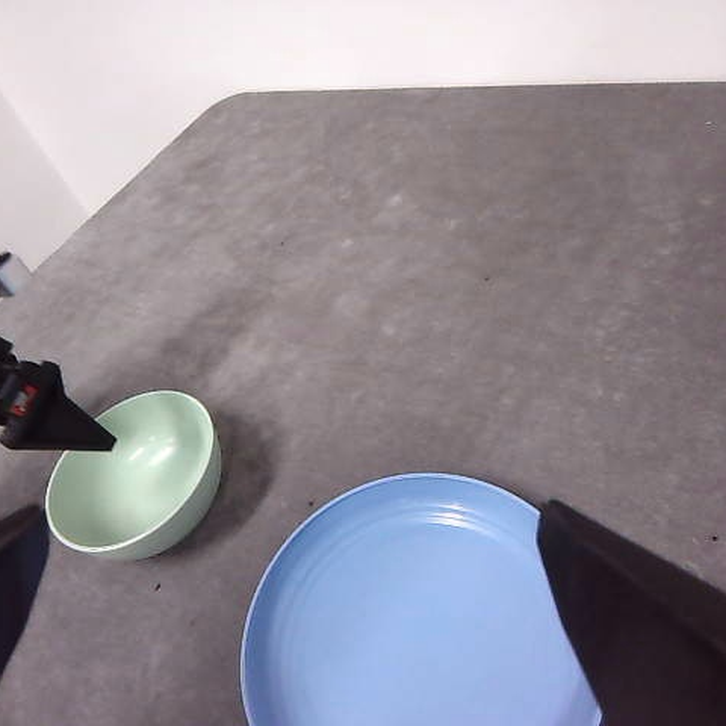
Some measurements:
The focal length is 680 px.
the 3d offset from hand to the blue plate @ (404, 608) in hand frame
In centimetres, please. Count right and up and forward as positive. (6, -21, 21)
Operator check: the green bowl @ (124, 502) left or right of TCP? left
How much approach distance remains between the fingertips and the green bowl, in centimetres? 36
